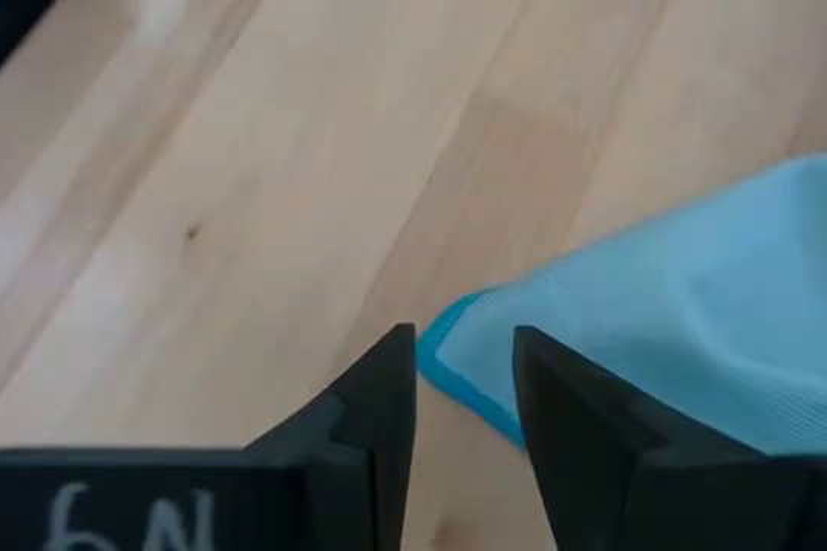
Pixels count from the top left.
Lateral shift needed to align the end effector with the blue towel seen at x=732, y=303? A rough figure will do. right: 8 cm
In the direction the fingers point, how far is the blue towel ahead of the jaws? A rough figure will do. 3 cm
